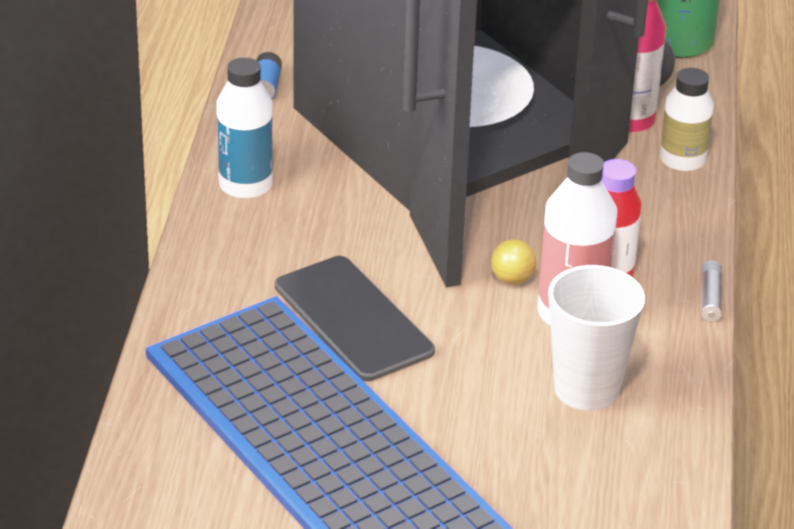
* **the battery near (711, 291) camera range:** 2.02 meters.
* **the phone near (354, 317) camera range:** 1.99 meters.
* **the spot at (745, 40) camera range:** 3.58 meters.
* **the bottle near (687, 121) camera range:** 2.16 meters.
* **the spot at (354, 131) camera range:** 2.16 meters.
